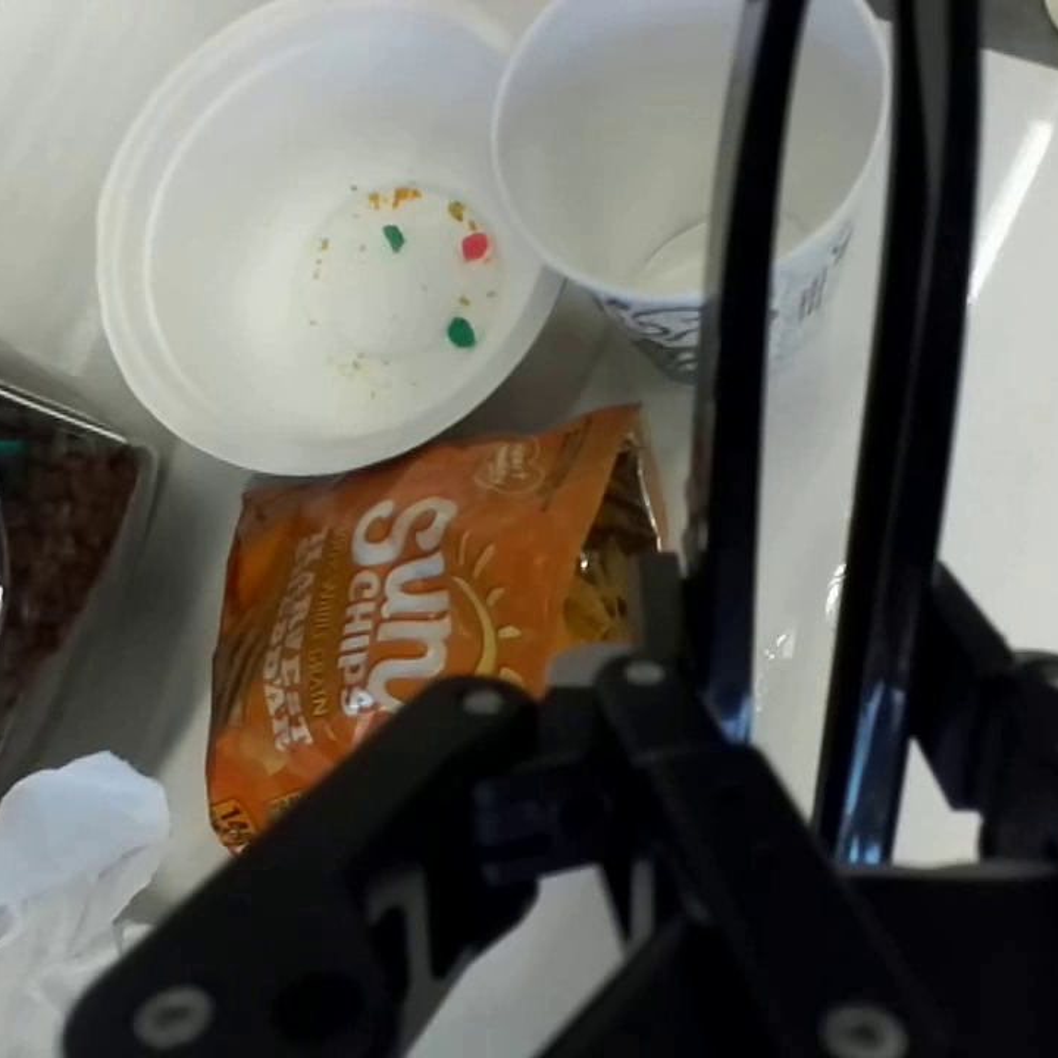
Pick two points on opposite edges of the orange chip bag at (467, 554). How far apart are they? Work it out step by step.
True size: about 14.6 cm
Edges: (213, 687), (648, 460)
Size in the image = sqrt((648 - 213)^2 + (687 - 460)^2) = 491 px
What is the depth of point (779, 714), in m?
0.324
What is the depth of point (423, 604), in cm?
27.0
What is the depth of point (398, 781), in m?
0.105
